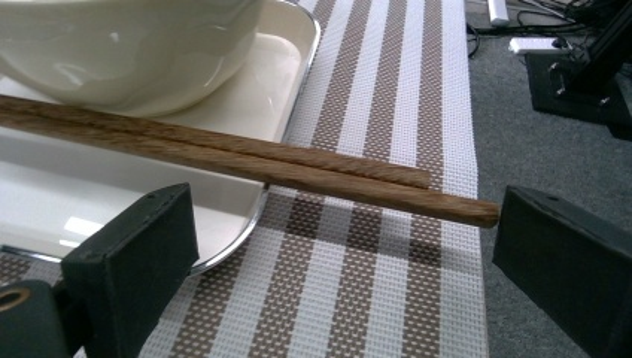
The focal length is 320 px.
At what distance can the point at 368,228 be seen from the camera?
4.62 inches

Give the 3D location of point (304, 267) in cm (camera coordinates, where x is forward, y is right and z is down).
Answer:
(10.9, -0.3, 3.0)

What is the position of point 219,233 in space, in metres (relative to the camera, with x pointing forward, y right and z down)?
(0.114, -0.033, 0.019)

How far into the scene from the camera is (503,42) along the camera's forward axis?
122.6 centimetres

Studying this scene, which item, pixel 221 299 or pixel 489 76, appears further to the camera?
pixel 489 76

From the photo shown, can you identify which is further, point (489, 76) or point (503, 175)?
point (489, 76)

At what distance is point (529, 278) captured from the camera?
0.259 ft

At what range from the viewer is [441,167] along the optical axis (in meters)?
0.13

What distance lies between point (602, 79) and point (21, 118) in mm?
1441

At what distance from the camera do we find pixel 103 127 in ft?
0.36

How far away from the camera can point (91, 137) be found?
0.11m

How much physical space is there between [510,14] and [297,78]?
1575mm

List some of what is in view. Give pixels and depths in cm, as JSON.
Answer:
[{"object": "white tray", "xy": [45, 202], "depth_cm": 11.9}, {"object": "chopsticks", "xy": [246, 160], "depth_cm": 10.4}, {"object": "striped placemat", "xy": [388, 96], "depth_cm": 15.7}]

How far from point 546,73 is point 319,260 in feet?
4.46

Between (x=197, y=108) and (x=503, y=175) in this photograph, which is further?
(x=503, y=175)

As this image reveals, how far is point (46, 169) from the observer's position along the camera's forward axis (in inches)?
4.97

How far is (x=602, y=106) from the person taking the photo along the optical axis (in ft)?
3.44

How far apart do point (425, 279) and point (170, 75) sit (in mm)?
108
